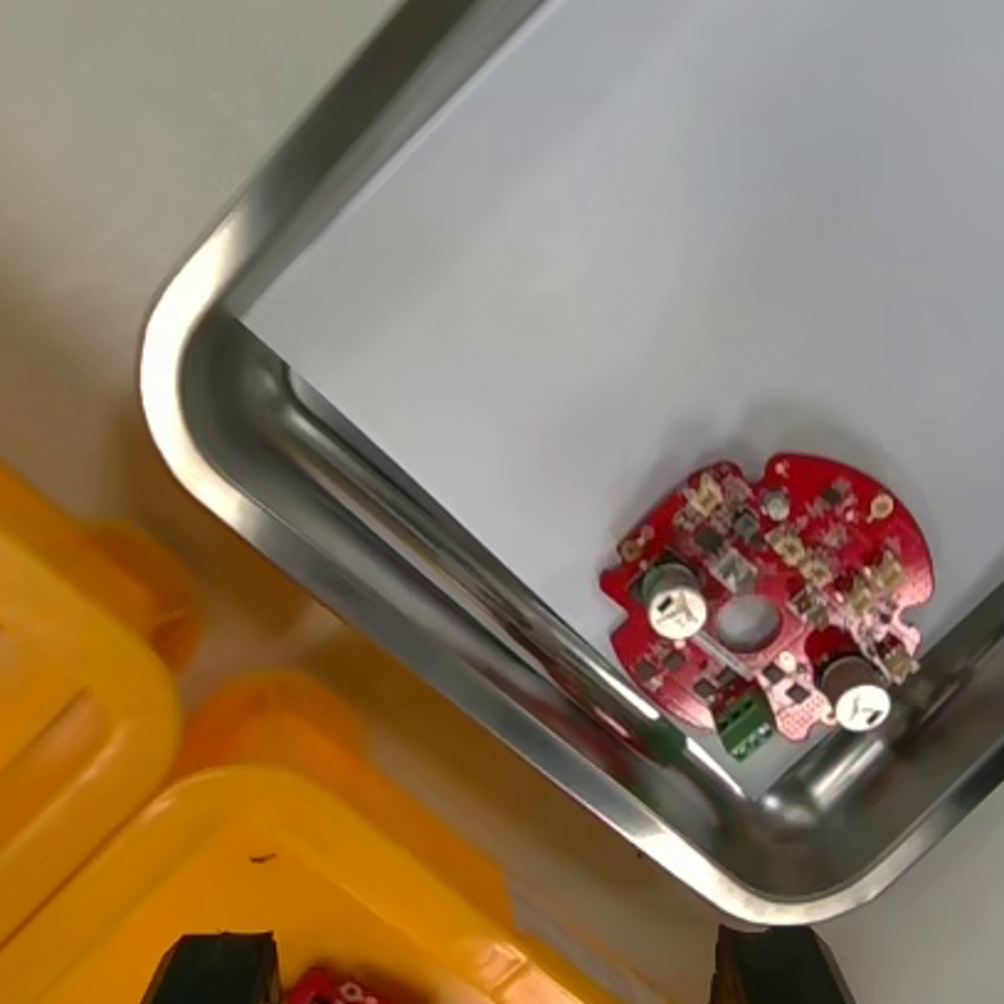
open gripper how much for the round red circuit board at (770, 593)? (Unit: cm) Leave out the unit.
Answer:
9.2
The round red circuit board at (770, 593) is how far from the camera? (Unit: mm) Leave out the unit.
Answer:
275
